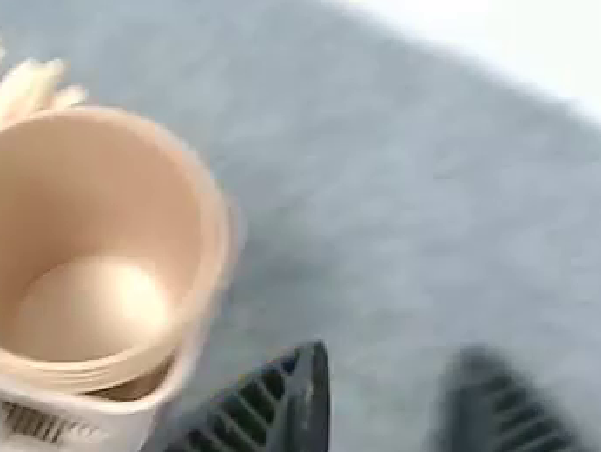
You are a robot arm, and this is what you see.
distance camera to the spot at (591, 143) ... 51.2 centimeters
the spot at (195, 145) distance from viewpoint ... 43.7 centimeters
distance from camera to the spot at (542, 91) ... 51.7 centimeters
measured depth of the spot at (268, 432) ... 11.2 centimeters
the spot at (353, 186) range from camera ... 45.0 centimeters
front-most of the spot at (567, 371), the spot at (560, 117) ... the spot at (567, 371)
